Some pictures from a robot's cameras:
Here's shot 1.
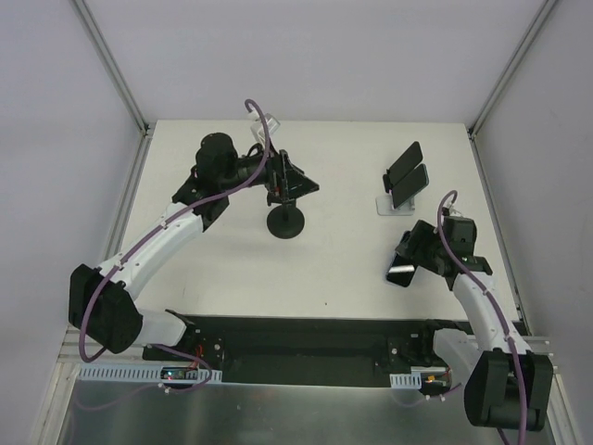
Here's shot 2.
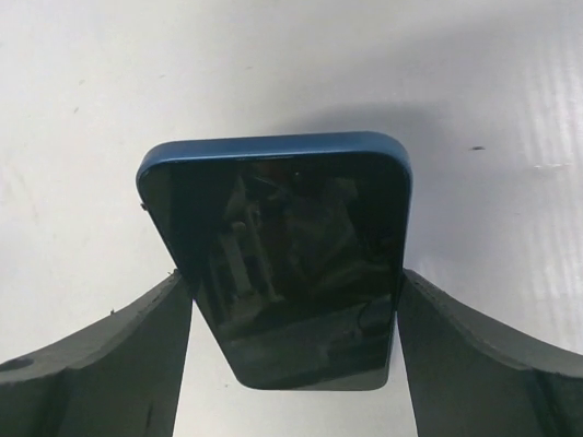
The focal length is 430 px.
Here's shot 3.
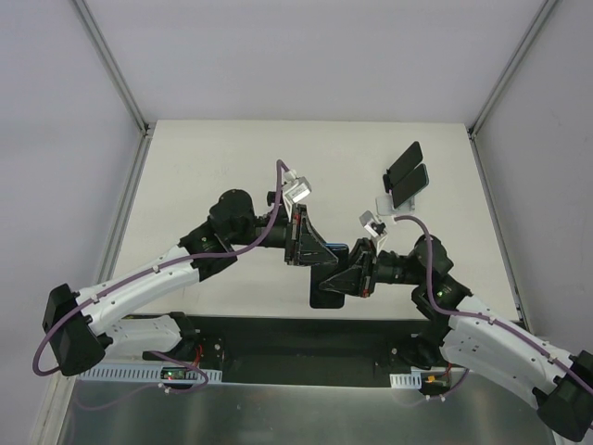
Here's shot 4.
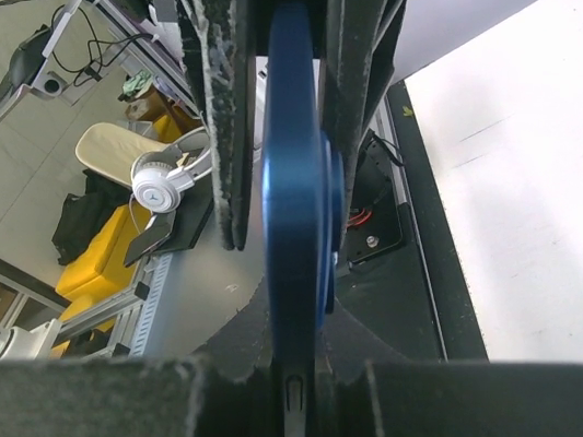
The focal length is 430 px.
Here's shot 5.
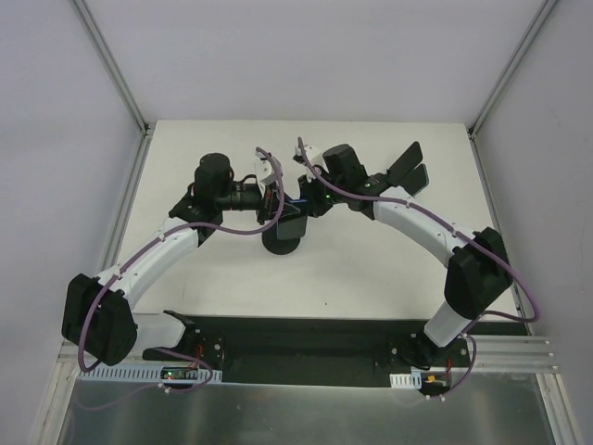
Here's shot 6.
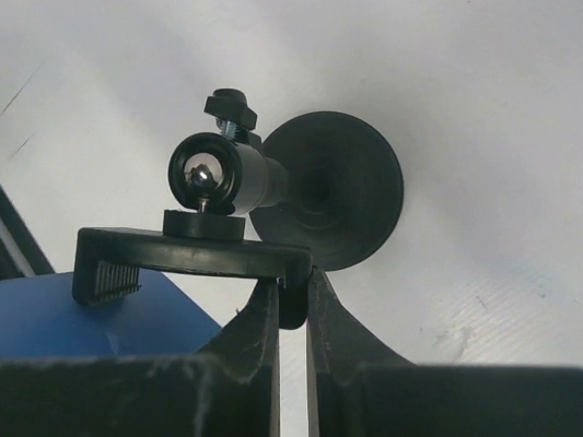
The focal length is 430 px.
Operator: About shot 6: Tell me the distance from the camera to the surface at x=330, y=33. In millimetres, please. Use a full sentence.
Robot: The estimated depth of the surface at x=330, y=33 from the camera is 311 millimetres.
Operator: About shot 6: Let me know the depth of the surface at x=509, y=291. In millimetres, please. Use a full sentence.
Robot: The distance from the camera to the surface at x=509, y=291 is 272 millimetres.
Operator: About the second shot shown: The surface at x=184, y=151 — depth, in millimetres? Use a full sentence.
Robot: Measured from the camera, the surface at x=184, y=151 is 109 millimetres away.
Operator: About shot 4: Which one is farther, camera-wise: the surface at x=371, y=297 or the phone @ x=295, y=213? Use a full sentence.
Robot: Checking the surface at x=371, y=297 against the phone @ x=295, y=213, the farther from the camera turns out to be the surface at x=371, y=297.
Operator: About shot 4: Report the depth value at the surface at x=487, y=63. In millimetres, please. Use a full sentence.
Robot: The camera sees the surface at x=487, y=63 at a depth of 579 millimetres.
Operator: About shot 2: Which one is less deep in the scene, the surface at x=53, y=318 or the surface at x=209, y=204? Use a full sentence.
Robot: The surface at x=53, y=318 and the surface at x=209, y=204 differ in depth, and the closer of them is the surface at x=209, y=204.
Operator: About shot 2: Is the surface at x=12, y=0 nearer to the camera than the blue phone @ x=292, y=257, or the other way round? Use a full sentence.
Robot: Between the blue phone @ x=292, y=257 and the surface at x=12, y=0, the one more in the foreground is the blue phone @ x=292, y=257.
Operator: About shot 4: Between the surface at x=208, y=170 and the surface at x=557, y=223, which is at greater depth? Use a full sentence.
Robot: Comparing the surface at x=208, y=170 with the surface at x=557, y=223, the object at greater depth is the surface at x=208, y=170.
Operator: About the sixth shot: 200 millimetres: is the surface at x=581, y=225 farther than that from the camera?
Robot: yes
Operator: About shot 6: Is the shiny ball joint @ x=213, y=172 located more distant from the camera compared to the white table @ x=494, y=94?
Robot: no
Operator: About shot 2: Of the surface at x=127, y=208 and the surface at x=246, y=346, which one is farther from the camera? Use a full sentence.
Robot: For the surface at x=246, y=346 versus the surface at x=127, y=208, the deeper object is the surface at x=127, y=208.
